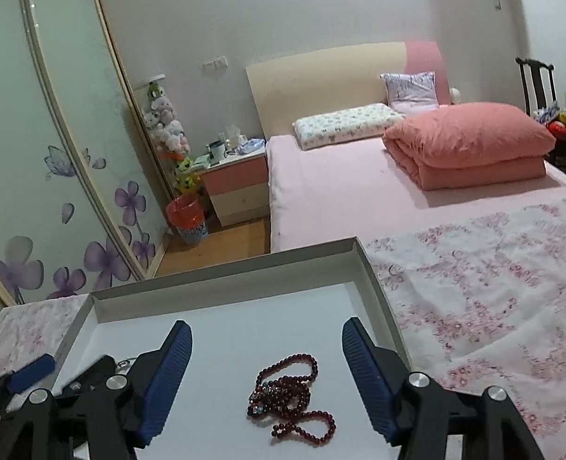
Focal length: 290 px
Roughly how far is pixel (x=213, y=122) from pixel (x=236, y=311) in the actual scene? 6.4 ft.
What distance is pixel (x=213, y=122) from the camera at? 6.5 ft.
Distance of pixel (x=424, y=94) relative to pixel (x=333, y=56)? 2.2 ft.
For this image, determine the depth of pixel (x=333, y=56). 5.6 ft.
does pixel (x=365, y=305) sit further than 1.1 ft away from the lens No.
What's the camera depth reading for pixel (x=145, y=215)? 5.9 ft.
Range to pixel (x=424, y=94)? 5.6 ft.
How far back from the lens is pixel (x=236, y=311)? 0.9 ft.
